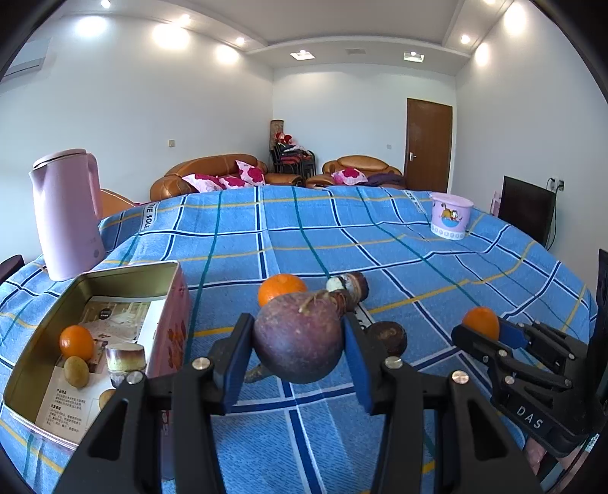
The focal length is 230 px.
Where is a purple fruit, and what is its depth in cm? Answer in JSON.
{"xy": [298, 342], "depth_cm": 9.3}
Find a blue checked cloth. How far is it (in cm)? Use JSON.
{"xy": [285, 438], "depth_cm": 11.1}
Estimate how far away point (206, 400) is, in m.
0.061
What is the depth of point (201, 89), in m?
2.299
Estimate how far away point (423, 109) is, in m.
3.069
